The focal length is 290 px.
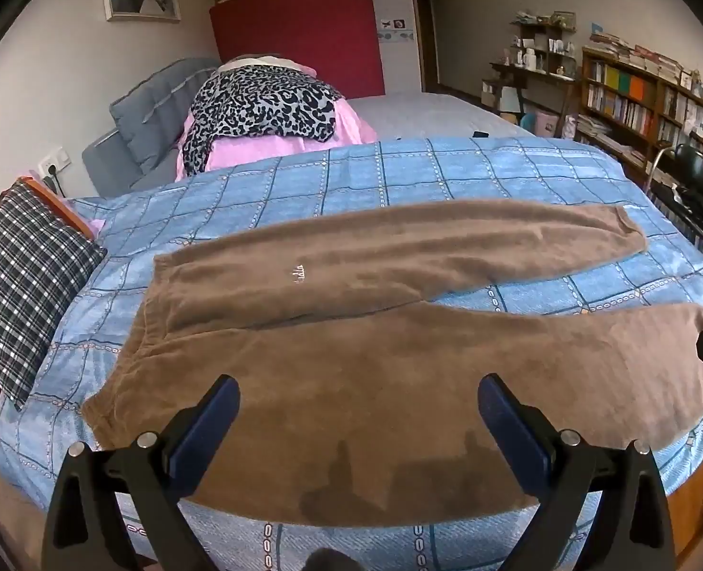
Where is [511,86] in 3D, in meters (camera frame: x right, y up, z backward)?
(1.826, 2.336, -2.449)

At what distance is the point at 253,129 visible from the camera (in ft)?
3.071

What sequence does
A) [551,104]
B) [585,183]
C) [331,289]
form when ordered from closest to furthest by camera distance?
[331,289], [585,183], [551,104]

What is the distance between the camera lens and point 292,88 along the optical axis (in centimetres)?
91.5

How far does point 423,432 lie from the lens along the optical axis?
0.227 meters

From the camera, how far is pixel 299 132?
0.954m

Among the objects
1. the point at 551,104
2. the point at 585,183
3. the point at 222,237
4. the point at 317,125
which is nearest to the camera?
the point at 222,237

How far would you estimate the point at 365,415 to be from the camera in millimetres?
248

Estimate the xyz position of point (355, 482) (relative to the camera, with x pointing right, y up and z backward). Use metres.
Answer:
(0.002, -0.162, -0.202)

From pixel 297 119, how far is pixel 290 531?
3.666 ft

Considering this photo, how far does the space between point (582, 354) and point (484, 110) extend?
2.131 m

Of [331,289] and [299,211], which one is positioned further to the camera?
[299,211]

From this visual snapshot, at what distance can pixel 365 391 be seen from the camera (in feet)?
0.881

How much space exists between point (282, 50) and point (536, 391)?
3617mm

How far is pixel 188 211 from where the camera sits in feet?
1.993

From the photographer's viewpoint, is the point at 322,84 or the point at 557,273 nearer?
the point at 557,273

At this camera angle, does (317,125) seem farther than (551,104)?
No

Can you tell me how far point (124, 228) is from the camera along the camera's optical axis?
0.614 metres

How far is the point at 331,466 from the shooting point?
215mm

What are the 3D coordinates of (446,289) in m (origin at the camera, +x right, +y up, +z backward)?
(0.117, -0.005, -0.347)

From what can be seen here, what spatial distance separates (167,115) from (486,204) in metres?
1.564

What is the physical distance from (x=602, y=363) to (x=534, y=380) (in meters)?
0.096

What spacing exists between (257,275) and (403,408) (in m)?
0.277
